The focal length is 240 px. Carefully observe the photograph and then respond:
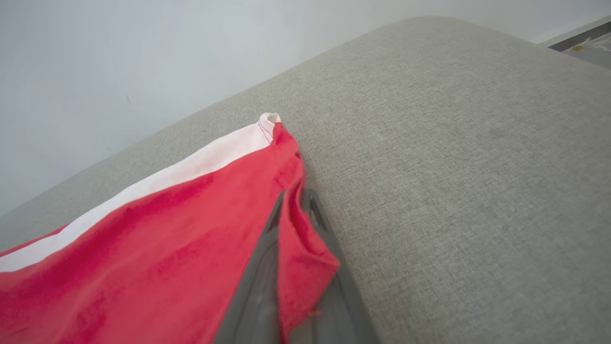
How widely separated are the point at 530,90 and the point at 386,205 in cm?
13.6

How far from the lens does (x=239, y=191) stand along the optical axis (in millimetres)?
143

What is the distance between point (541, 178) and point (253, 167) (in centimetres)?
15.7

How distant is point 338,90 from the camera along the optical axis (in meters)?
0.194

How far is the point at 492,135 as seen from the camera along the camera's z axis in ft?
0.435

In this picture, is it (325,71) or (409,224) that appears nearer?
(409,224)

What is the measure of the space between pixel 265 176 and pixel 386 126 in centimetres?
8.5

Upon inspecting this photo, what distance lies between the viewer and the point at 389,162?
0.134 metres

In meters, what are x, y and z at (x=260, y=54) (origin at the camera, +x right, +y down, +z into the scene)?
(-0.070, -0.194, 0.384)

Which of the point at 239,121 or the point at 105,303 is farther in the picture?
the point at 239,121

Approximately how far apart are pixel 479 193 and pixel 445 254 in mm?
38

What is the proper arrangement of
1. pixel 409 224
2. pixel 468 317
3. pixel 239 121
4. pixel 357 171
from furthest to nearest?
pixel 239 121 > pixel 357 171 > pixel 409 224 > pixel 468 317

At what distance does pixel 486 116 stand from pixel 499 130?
14 mm

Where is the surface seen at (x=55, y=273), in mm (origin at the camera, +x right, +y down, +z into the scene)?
(-152, 62, 135)

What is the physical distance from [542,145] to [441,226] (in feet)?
0.266

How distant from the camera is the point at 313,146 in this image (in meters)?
0.153

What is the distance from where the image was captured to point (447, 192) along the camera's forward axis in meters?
0.115

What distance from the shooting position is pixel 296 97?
19.9cm

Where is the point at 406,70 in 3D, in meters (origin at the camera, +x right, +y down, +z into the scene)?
(0.088, -0.085, 0.194)

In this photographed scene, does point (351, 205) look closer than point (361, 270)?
No

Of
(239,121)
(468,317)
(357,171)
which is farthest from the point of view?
(239,121)

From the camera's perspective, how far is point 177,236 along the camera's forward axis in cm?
13.5

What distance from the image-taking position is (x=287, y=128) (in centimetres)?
17.2
